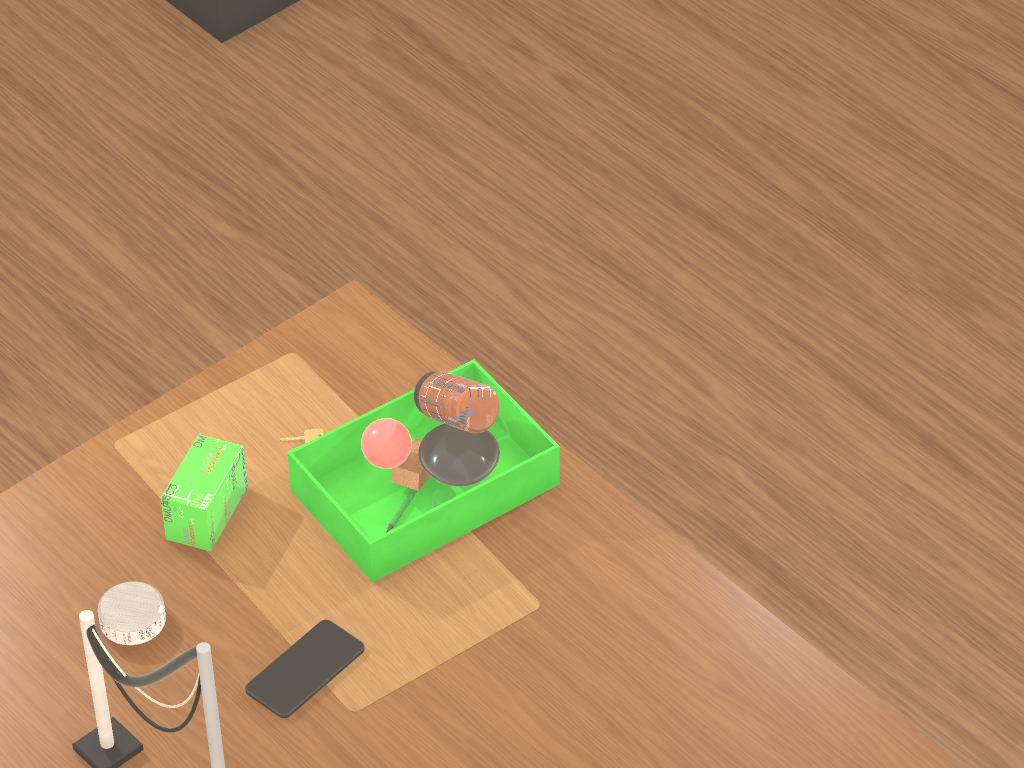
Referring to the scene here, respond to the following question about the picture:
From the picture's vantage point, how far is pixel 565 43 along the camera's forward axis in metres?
5.943

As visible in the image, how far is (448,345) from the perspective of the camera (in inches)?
212.06

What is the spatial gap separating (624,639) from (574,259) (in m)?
1.549

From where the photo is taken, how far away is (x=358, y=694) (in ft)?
13.195

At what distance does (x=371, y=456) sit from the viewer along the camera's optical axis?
4.201 meters

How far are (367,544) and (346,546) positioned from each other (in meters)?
0.077

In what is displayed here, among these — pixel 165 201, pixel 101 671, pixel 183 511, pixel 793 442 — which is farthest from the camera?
pixel 165 201

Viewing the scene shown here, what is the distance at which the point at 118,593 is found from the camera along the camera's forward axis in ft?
13.450

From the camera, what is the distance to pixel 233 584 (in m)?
4.154

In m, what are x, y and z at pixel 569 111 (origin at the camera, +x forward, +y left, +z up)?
(5.807, -0.105, 0.498)

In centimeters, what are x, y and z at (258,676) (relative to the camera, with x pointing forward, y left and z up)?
(403.4, 32.2, -37.1)

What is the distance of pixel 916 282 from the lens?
548.1 centimetres

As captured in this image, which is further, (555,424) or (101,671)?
(555,424)

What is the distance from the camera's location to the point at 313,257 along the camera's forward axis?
5.542 m

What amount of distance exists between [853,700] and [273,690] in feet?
2.401

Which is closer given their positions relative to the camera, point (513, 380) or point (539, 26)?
point (513, 380)

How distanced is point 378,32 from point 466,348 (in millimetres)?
860
